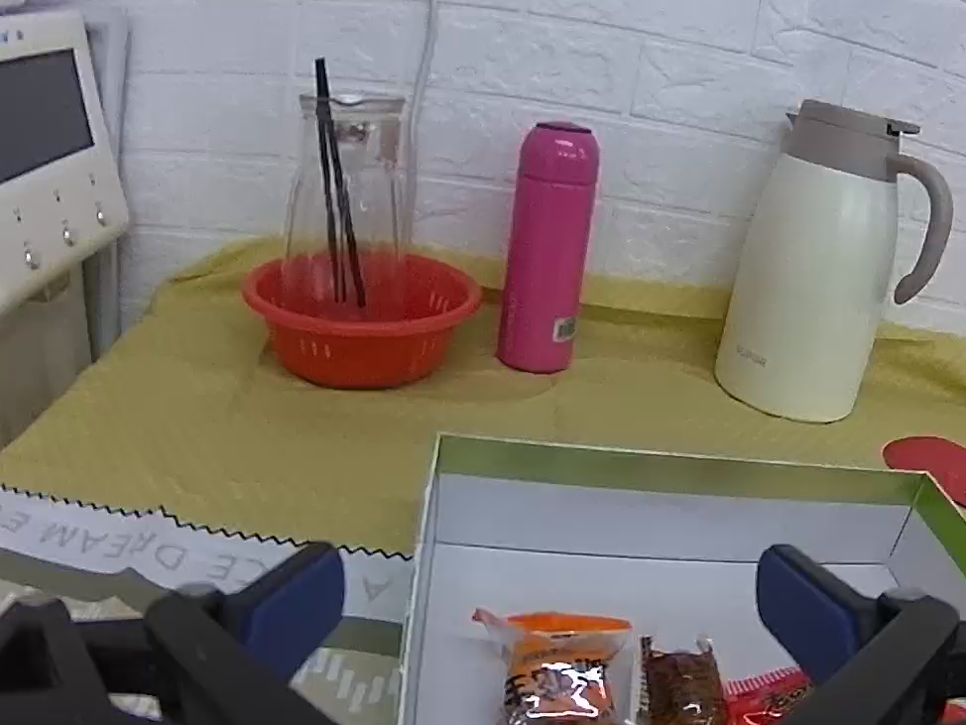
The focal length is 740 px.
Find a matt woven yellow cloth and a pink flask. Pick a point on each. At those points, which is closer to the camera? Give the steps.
Matt woven yellow cloth: at (189, 423), depth ~ 45.0 cm
Pink flask: at (558, 169), depth ~ 54.9 cm
Depths: 45.0 < 54.9
Answer: matt woven yellow cloth
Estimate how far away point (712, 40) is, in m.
0.591
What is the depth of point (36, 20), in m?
0.445
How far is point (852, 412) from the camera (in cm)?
63.8
